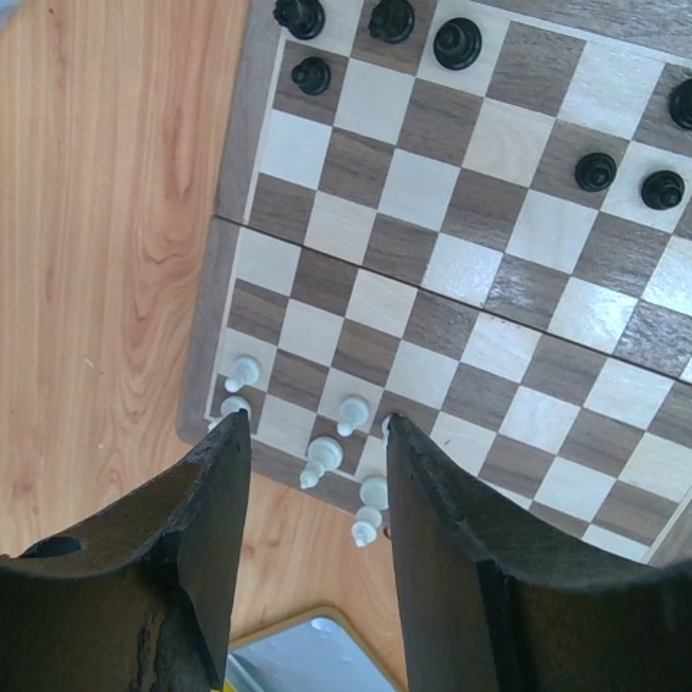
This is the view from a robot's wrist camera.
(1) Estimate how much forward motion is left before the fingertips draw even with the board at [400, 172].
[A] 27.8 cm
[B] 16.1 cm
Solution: B
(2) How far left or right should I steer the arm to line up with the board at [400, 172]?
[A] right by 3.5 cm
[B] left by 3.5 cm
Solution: A
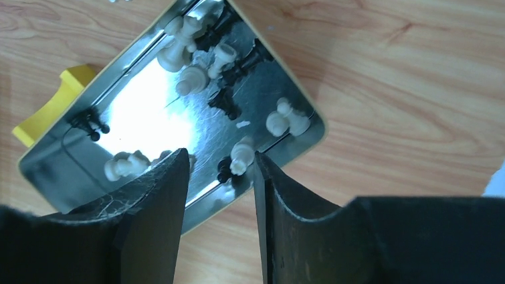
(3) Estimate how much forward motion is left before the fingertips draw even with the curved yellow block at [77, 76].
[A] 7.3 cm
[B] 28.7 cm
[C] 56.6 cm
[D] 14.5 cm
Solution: A
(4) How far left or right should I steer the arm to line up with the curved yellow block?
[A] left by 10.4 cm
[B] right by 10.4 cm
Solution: A
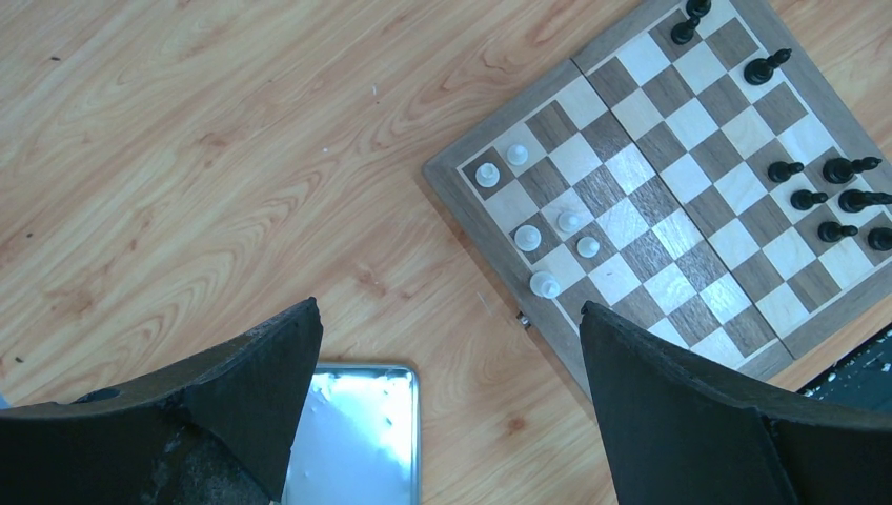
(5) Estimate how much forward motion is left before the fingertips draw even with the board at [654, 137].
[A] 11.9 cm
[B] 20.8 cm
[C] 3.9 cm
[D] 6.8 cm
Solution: B
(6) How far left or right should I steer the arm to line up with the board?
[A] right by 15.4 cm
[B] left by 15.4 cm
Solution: A
